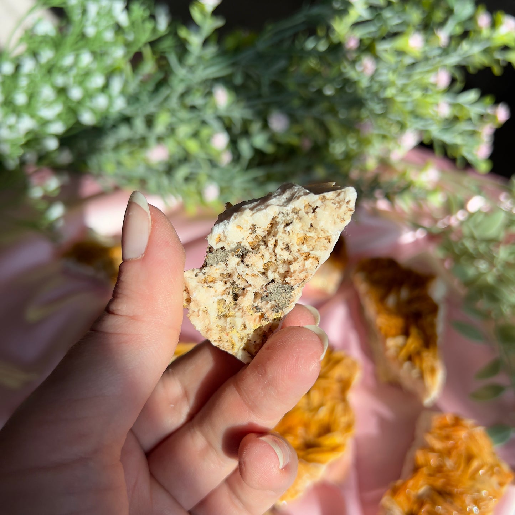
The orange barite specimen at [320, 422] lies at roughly 23 cm from the camera.
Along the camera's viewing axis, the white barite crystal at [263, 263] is 17 cm out.
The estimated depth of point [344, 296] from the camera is 27 cm.
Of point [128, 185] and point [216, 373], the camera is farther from point [128, 185].
